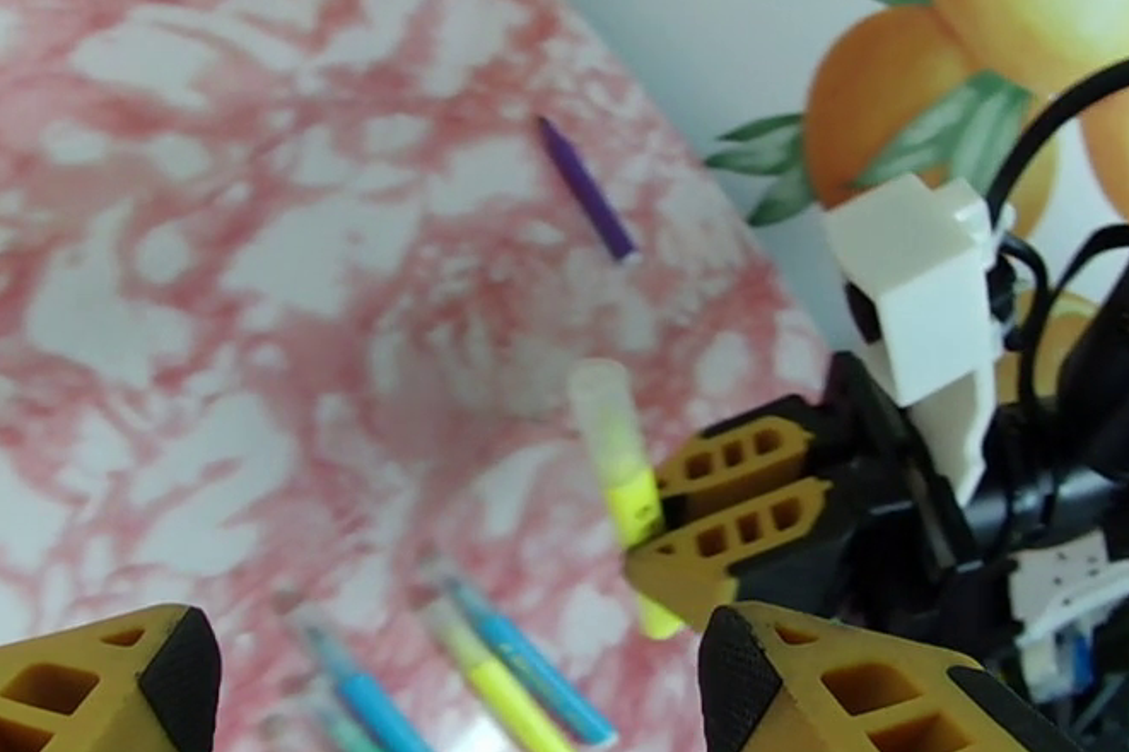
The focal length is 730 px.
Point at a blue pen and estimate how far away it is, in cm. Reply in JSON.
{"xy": [567, 703], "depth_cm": 29.6}
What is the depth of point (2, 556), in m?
0.211
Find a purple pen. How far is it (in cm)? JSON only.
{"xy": [562, 151], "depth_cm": 49.2}
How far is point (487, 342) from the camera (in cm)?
39.0
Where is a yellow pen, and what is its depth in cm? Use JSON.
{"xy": [600, 383], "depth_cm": 18.6}
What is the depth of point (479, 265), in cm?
41.3
